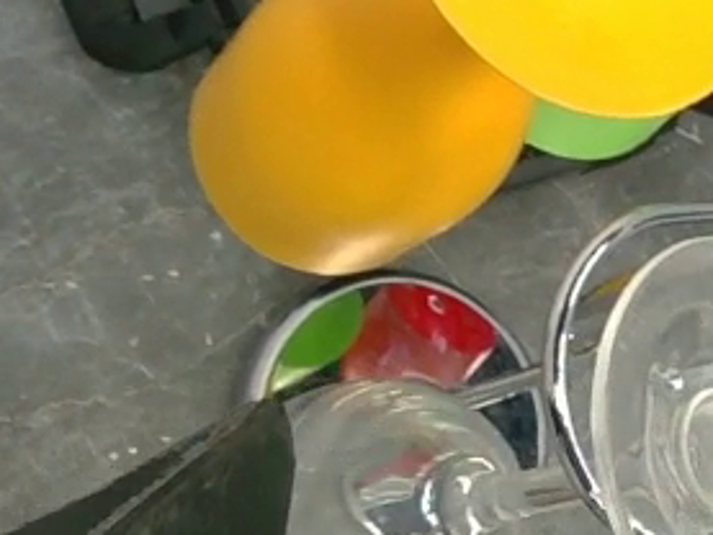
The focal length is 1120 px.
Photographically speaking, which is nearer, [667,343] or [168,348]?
[667,343]

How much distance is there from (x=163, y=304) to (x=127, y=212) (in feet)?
0.140

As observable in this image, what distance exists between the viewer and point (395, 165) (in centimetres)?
26.3

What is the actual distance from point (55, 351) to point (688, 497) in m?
0.353

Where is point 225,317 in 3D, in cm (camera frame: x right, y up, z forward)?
(-5.3, -2.2, 50.6)

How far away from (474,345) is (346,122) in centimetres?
27.5

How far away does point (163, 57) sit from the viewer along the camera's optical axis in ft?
1.669

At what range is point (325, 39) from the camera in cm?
26.3

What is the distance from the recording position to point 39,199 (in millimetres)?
495

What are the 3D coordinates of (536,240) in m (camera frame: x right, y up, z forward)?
(0.094, 0.014, 0.575)

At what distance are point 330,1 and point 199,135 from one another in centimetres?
7.0

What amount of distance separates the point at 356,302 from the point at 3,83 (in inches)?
6.69

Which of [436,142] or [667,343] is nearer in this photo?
[667,343]

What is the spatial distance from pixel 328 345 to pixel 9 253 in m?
0.131

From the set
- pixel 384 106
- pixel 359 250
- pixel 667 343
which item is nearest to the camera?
pixel 667 343

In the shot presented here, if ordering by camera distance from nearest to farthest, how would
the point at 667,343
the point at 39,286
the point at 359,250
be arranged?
the point at 667,343, the point at 359,250, the point at 39,286

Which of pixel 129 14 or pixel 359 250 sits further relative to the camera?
pixel 129 14

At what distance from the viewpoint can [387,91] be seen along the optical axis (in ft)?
0.834

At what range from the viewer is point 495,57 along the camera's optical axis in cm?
18.2

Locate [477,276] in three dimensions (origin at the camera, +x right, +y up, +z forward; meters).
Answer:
(0.061, -0.005, 0.556)

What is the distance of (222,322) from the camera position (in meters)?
0.505

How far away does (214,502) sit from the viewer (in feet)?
0.411

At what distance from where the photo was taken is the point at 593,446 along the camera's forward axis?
157 millimetres
